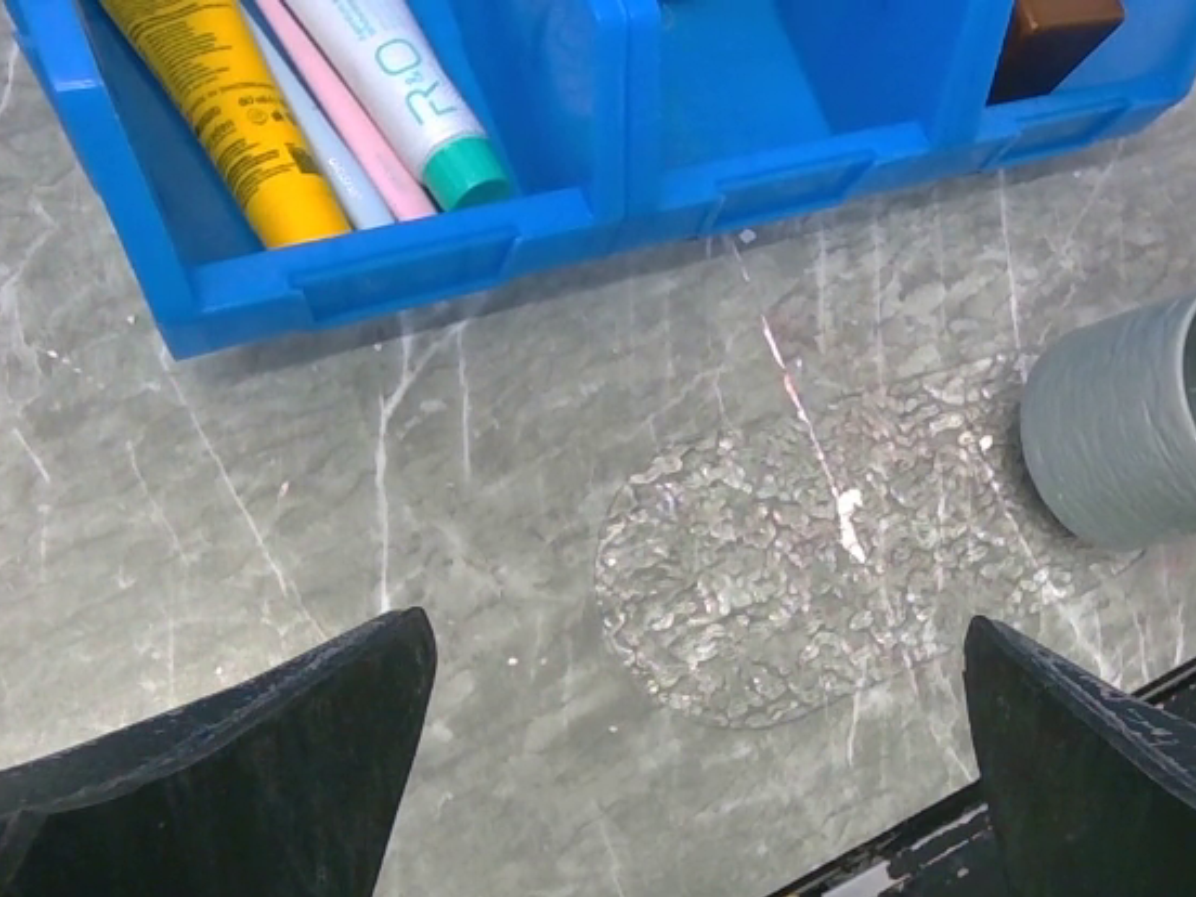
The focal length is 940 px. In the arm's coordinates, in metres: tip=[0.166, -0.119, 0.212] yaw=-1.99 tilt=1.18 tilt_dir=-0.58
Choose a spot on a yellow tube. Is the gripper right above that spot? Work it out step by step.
Yellow tube: at (245, 152)
Where the gripper would land: (503, 713)
Gap right in the image ≈ -0.104 m
Gap up in the image ≈ 0.179 m
Image right, in the arm's axes = (cos(yaw), sin(yaw)) = (cos(-1.99), sin(-1.99)) = (-0.407, -0.913)
Image up, in the arm's axes = (-sin(yaw), cos(yaw)) = (0.913, -0.407)
Move = gap right · image right + gap up · image up = -0.104 · (-0.407, -0.913) + 0.179 · (0.913, -0.407) = (0.206, 0.022) m
New position = tip + move = (0.166, -0.119) + (0.206, 0.022) = (0.372, -0.097) m
Length of the move = √(0.206² + 0.022²) = 0.207 m
Lined up (within 0.02 m)? 0.207 ≥ 0.02, so no
